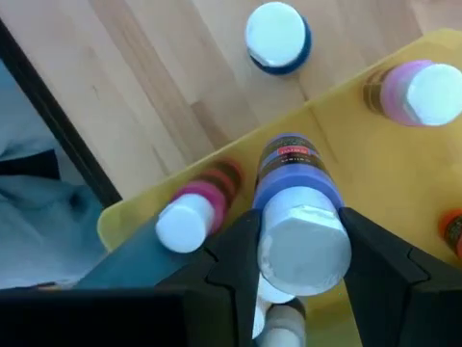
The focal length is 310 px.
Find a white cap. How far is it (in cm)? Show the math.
Position in the image: (184, 225)
Endpoints: (164, 245), (208, 201)
Apparent span = sqrt((208 - 164)^2 + (245 - 201)^2) = 62 px
Physical span: about 3.3 cm
Distance = focal length * physical span / apparent span = 310 * 3.3 / 62 = 16.5 cm
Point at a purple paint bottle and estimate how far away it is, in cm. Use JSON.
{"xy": [303, 245], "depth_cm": 8.9}
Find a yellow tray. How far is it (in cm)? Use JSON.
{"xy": [410, 173], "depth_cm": 24.8}
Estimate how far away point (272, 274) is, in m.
0.090
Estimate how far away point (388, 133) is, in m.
0.242
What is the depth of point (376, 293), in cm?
7.7
